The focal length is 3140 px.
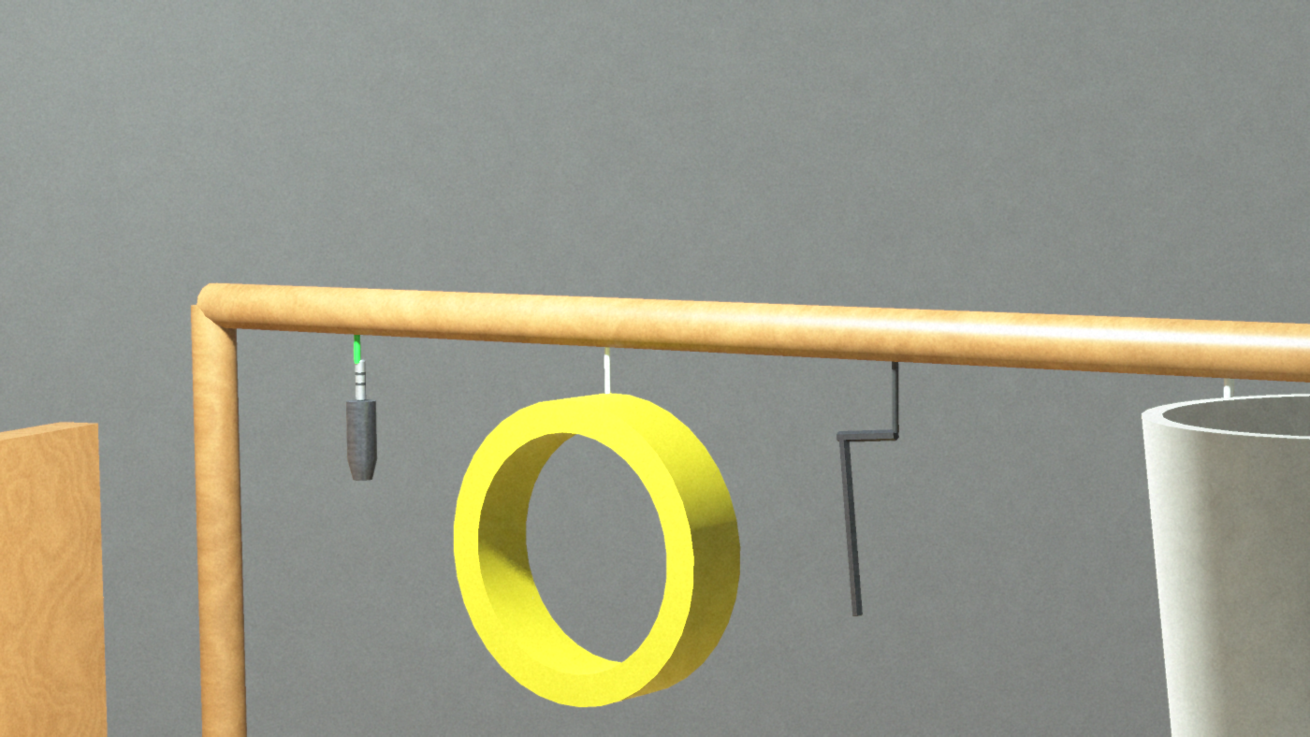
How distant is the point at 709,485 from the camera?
96.1 centimetres

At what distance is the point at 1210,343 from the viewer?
84.9cm

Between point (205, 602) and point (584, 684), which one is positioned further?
point (205, 602)

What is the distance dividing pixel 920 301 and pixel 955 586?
1.242ft

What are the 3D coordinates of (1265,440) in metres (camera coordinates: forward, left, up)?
(0.436, -0.085, -0.010)

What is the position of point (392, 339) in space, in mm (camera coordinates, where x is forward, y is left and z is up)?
(3968, 332, 36)

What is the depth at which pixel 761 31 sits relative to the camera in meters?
4.010

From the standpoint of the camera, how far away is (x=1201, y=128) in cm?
411.3

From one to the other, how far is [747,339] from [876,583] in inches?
124.85

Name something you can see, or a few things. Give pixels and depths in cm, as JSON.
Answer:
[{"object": "plug", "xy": [361, 429], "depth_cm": 105.9}]

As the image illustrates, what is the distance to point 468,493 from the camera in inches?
39.38

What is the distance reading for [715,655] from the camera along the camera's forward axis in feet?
13.348

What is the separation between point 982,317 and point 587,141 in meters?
3.106

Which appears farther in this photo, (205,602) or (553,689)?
(205,602)

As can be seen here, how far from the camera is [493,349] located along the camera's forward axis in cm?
399.0

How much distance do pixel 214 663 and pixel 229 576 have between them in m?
0.031

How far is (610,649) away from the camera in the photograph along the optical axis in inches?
159.29

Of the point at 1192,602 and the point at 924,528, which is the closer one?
the point at 1192,602
